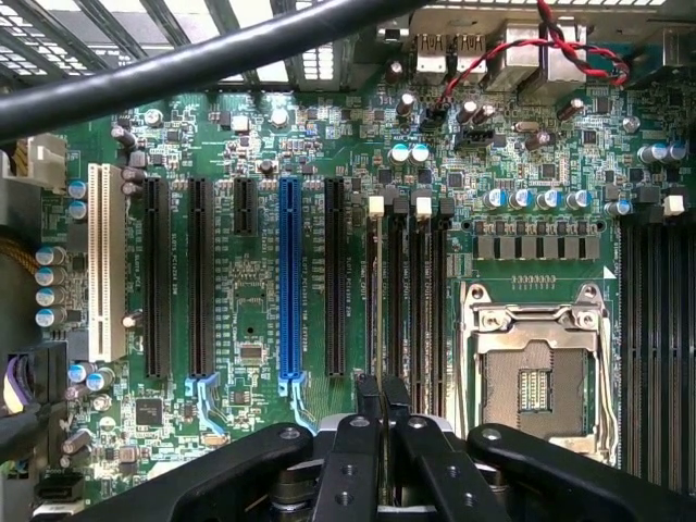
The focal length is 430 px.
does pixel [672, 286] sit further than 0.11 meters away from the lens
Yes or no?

Yes

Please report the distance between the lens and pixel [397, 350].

0.202 meters

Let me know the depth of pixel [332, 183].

0.196 meters

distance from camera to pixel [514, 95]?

0.205 meters

